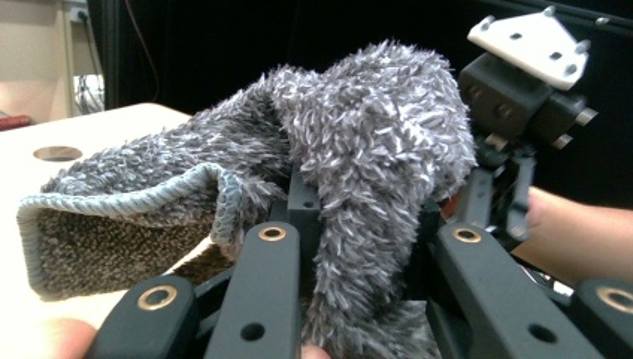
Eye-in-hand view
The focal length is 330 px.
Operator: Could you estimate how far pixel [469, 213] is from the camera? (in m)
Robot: That's 0.163 m.
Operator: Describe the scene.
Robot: A fluffy grey cloth with a stitched pale blue-grey edge is bunched up between the black jaws of a gripper, over a light-coloured table. Part of a person's arm and another black device with a pale plate on top are at the right. The background is mostly dark, with a lighter wall at the left.
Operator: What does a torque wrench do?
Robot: It tightens a bolt or nut to a chosen amount of turning force.
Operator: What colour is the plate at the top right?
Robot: The plate at the top right is white.
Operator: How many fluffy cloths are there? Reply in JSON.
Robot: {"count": 1}
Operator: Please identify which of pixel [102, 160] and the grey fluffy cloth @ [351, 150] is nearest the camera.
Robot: It looks like the grey fluffy cloth @ [351, 150] is nearer.
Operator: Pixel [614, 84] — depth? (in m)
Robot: The camera is 0.841 m from pixel [614, 84].
